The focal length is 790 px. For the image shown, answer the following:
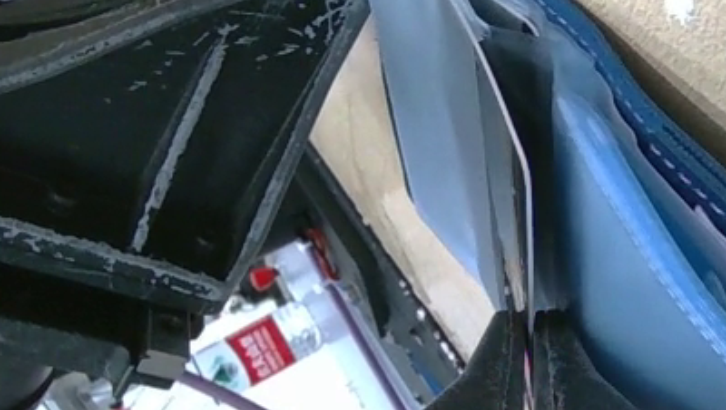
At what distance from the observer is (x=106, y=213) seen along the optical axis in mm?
185

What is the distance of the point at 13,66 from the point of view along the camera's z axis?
0.541 feet

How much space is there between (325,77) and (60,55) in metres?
0.051

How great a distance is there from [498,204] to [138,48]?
0.258 ft

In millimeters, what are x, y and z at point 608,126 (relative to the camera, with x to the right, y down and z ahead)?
(34, -11, 106)

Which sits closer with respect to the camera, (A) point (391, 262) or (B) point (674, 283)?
(B) point (674, 283)

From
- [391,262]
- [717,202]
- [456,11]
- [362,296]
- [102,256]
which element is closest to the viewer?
[717,202]

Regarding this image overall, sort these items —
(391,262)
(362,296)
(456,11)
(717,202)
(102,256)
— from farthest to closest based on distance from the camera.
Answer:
1. (362,296)
2. (391,262)
3. (102,256)
4. (456,11)
5. (717,202)

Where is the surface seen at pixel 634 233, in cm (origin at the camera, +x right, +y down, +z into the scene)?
(3.5, 0.4, 9.9)

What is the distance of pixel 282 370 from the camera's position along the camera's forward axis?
2.904ft

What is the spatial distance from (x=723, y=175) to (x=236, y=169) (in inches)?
4.74

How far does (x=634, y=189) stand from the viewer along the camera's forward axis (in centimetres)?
10.0

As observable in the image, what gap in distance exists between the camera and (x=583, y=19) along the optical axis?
113mm

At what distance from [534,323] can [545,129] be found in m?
0.032

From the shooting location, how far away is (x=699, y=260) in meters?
0.095

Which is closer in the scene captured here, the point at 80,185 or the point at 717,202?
the point at 717,202

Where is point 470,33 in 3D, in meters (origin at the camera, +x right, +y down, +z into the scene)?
(0.019, -0.030, 0.140)

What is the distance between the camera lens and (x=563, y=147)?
0.370ft

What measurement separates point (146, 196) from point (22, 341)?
3.8cm

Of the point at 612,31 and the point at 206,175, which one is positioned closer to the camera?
the point at 612,31

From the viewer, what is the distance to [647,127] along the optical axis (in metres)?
0.102

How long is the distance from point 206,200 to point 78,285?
0.032m

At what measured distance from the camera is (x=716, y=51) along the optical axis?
9.0cm
